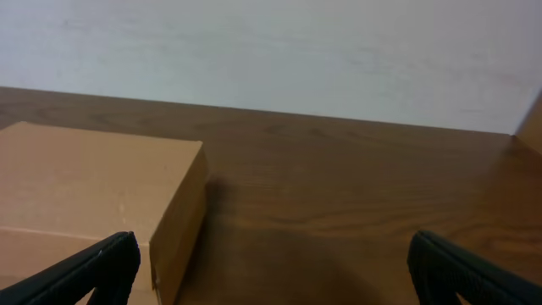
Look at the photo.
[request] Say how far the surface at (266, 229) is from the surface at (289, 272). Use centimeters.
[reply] ~6.0cm
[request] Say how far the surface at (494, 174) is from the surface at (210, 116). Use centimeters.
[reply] ~53.2cm
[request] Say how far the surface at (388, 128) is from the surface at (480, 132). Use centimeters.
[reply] ~22.8cm
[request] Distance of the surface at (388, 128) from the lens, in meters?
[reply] ~0.597m
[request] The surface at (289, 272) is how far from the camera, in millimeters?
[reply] ~275mm
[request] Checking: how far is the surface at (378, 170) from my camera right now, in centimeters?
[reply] ~45.0cm
